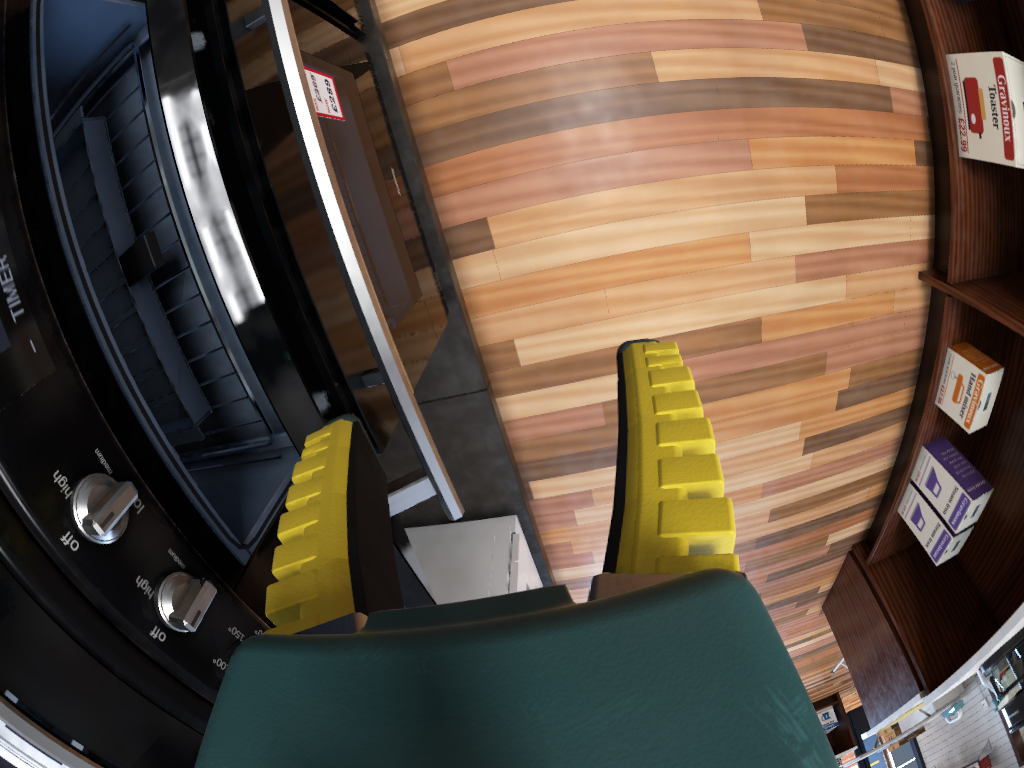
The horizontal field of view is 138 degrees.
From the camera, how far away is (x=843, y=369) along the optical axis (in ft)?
3.277

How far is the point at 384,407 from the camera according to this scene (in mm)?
491

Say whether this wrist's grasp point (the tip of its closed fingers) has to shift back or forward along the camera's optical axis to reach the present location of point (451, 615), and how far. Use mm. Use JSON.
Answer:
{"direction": "back", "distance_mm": 86}

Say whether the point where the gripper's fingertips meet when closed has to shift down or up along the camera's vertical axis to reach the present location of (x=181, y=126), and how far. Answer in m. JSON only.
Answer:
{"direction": "up", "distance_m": 0.120}

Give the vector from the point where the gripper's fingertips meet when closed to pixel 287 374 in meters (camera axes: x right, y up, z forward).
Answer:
(-0.095, 0.016, 0.034)

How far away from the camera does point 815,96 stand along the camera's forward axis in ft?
2.179

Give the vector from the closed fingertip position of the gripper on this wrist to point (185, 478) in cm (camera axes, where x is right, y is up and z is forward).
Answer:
(-20.7, -5.0, 7.6)

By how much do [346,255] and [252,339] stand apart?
63 mm

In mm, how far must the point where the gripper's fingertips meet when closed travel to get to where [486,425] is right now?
936

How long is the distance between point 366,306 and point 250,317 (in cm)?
6.2

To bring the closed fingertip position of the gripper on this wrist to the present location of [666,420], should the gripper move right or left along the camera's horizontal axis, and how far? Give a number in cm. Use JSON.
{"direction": "right", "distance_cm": 4.1}

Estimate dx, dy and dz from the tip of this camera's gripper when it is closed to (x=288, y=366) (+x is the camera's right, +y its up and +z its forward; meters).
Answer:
(-0.094, 0.020, 0.033)

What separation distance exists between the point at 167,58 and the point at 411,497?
0.903 feet

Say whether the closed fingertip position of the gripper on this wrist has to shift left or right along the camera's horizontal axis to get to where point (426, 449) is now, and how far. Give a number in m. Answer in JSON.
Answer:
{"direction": "left", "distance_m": 0.044}

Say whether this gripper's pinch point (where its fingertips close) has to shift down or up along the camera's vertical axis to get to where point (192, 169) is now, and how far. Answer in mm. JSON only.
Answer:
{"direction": "up", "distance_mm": 101}

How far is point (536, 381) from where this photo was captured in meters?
1.065

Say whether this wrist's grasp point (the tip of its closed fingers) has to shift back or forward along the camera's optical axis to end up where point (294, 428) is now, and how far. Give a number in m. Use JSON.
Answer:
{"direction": "forward", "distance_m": 0.042}

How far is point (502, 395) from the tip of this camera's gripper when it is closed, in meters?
0.949

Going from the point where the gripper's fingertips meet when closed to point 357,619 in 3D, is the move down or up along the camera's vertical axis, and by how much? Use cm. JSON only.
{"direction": "down", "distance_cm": 2.7}

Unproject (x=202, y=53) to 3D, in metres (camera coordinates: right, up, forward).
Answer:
(-0.153, 0.164, 0.124)
